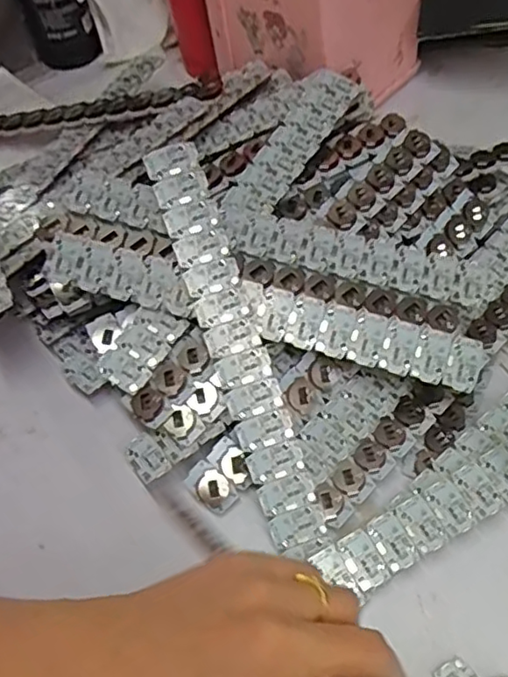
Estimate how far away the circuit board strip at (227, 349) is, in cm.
33.6
